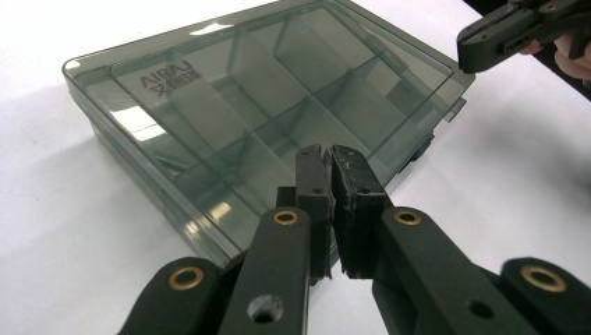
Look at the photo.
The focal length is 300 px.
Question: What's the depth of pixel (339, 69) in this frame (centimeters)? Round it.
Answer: 22 centimeters

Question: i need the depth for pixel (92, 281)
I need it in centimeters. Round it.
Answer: 13 centimeters

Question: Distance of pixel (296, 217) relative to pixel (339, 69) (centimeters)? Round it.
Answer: 17 centimeters

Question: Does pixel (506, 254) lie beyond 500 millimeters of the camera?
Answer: nope

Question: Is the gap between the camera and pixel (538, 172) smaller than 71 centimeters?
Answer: yep

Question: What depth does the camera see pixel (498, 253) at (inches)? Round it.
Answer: 9 inches

